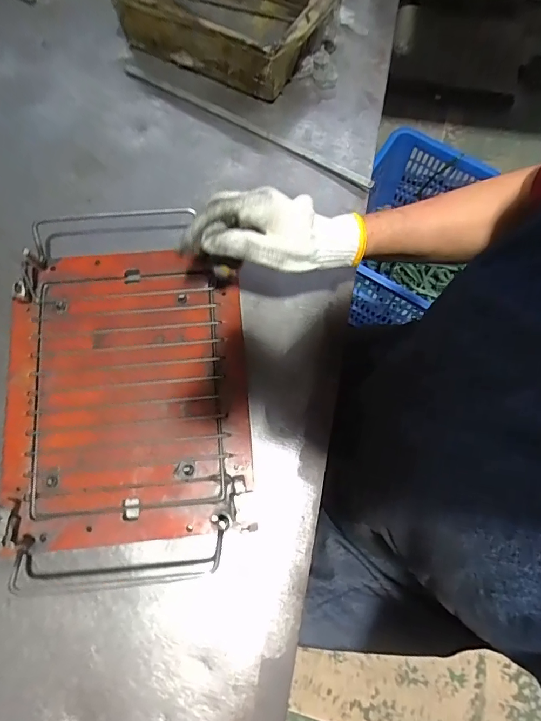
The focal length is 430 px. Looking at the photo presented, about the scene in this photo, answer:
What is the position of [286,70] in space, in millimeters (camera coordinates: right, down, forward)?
(20, -353, 516)

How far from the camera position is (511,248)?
0.283m

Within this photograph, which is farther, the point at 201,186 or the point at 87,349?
the point at 201,186

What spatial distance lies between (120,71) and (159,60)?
5.3cm

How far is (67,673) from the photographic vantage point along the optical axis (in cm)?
38.4

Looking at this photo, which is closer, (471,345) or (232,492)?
(471,345)

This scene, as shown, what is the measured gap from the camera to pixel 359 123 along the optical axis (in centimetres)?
54.4

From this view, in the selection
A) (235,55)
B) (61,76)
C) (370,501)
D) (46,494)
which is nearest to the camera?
(370,501)

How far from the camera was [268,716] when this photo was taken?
0.384 m

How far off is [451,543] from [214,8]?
69.2 centimetres

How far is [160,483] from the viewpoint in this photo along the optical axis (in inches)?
16.35

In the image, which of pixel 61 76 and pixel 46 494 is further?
pixel 61 76

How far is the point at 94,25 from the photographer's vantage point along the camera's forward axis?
585 mm

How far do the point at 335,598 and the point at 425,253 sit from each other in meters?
0.406

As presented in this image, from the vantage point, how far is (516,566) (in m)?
0.217

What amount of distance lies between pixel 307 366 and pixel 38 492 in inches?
11.55

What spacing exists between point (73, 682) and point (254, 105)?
25.60 inches

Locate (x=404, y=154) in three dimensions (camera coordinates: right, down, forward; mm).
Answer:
(323, -498, 1021)

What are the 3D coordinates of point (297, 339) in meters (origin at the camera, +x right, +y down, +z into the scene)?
(0.030, -0.023, 0.472)

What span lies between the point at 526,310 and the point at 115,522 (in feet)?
1.254

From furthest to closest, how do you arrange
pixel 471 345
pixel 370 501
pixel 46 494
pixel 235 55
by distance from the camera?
1. pixel 235 55
2. pixel 46 494
3. pixel 370 501
4. pixel 471 345

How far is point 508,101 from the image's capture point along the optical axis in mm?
1305

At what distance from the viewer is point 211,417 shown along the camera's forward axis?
0.431 meters
